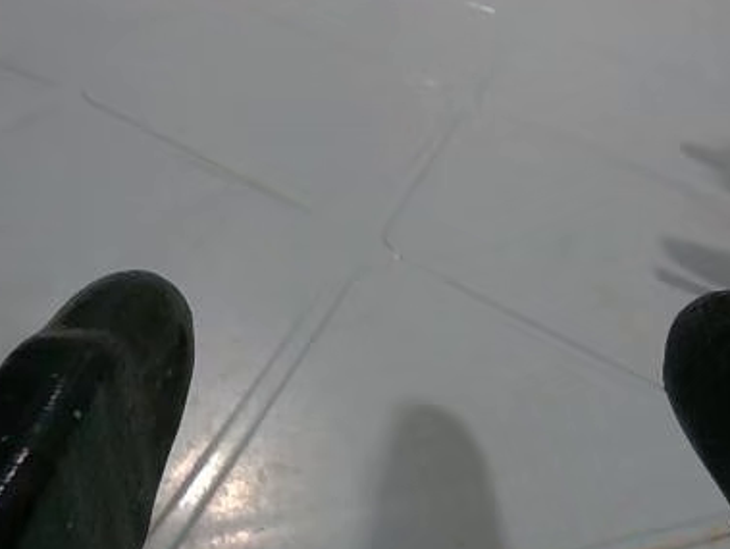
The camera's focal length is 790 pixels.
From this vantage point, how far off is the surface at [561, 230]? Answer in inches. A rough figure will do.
9 in
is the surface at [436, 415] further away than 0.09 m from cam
yes
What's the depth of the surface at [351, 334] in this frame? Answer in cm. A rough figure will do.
18 cm
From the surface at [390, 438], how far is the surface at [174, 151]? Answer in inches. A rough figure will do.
5 in
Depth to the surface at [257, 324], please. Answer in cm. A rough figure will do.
17 cm
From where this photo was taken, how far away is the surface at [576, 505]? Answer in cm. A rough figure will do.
15 cm
